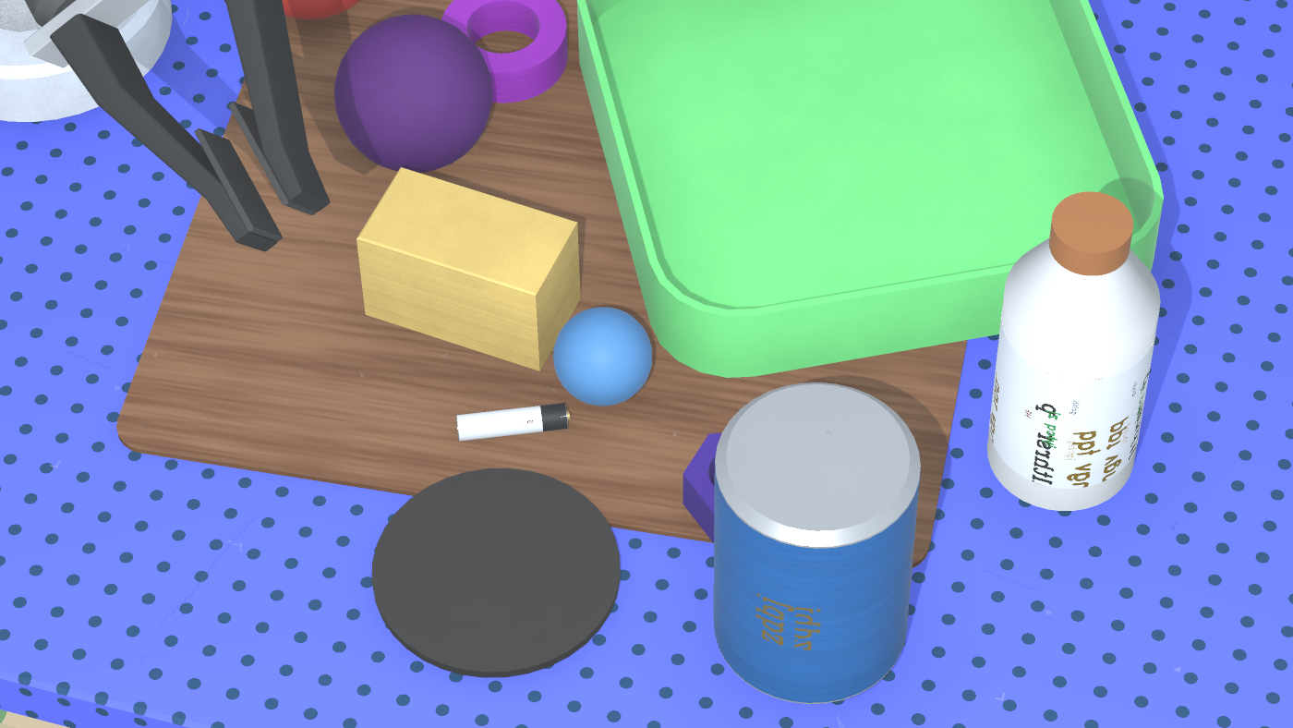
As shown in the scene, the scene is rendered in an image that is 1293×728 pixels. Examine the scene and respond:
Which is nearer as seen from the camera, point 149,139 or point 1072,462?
point 149,139

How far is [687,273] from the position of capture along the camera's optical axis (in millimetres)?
1425

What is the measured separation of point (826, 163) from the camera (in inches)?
57.57

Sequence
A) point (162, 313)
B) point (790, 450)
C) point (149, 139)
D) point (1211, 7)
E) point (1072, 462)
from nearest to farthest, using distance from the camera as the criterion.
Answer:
point (149, 139), point (790, 450), point (1072, 462), point (162, 313), point (1211, 7)

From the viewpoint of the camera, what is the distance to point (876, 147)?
4.815ft

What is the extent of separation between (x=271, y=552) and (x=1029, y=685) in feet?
0.982

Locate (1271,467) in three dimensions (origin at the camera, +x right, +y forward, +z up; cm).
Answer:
(24.9, 136.6, -4.1)

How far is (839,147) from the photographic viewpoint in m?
1.468

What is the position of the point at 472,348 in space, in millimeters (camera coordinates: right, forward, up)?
(-71, 1403, 6)

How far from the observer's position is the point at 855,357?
55.08 inches

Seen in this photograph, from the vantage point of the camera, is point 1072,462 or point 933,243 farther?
point 933,243

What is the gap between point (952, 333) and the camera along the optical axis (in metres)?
1.400

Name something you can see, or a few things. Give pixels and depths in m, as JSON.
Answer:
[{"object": "ball", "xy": [413, 93], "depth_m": 1.415}, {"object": "box", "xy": [469, 268], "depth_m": 1.367}]

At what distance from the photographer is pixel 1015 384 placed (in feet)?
4.300

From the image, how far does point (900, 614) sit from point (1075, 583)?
0.299 ft

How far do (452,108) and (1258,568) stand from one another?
0.379m

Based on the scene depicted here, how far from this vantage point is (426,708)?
130.0 cm

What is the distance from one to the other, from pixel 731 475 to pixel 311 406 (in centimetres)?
23.2
